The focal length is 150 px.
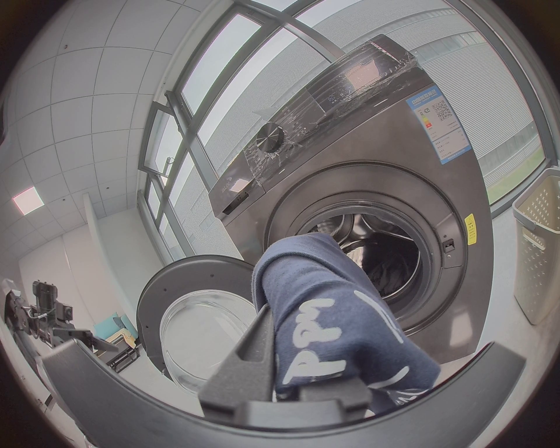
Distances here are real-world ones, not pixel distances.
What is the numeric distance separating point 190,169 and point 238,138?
89.0cm

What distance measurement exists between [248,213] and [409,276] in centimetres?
46.7

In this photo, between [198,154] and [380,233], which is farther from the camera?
[198,154]

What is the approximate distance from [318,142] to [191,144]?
5.720 ft

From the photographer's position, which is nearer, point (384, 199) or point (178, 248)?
point (384, 199)

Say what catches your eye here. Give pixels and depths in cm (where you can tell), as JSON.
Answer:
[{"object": "garment", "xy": [333, 314]}, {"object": "drum", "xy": [372, 257], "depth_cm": 53.2}]

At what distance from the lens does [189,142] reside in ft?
4.589

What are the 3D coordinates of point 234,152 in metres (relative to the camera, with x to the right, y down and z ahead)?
(-0.437, -0.665, 1.306)

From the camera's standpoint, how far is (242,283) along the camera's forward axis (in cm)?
35.2

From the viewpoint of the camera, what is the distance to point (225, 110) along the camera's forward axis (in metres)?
1.197

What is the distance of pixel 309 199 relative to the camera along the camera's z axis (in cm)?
29.1

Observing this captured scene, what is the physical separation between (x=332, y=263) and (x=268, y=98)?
1.335 meters

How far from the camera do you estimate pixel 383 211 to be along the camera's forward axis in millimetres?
223

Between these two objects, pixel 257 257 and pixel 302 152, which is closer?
pixel 302 152

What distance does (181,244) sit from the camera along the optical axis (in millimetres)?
2281

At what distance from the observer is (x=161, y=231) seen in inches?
118.46

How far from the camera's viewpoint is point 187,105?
4.633 ft

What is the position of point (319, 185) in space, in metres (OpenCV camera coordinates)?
(0.071, -0.070, 0.269)
